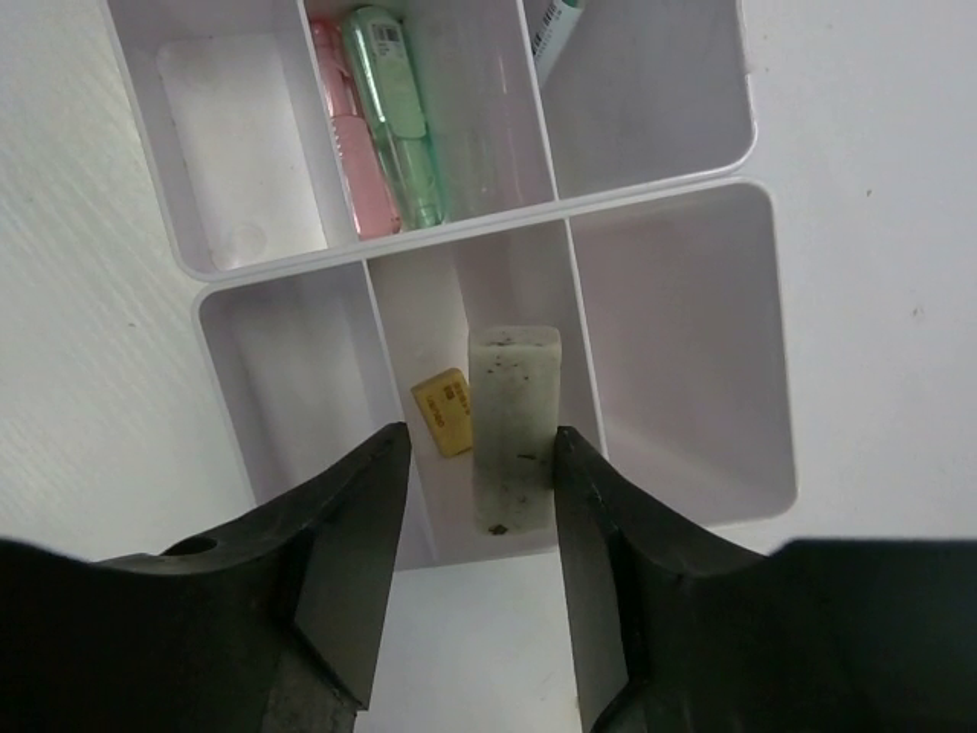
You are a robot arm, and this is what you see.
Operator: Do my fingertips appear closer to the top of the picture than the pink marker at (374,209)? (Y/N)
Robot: N
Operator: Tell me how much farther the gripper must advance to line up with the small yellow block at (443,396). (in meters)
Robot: 0.070 m
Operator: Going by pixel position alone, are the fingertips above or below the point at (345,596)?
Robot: Above
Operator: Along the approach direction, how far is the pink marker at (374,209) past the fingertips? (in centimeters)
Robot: 11.5 cm
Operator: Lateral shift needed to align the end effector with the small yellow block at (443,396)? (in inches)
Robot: Left: 0.8 in
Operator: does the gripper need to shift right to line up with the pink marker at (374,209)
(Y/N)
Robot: N
